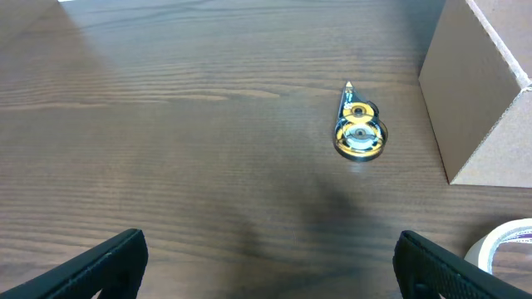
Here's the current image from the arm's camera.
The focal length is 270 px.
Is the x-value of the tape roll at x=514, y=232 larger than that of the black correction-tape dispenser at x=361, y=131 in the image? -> yes
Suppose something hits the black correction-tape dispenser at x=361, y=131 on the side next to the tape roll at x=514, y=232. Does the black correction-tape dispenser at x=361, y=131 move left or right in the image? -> left
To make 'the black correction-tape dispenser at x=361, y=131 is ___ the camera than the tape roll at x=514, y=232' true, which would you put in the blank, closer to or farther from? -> farther from
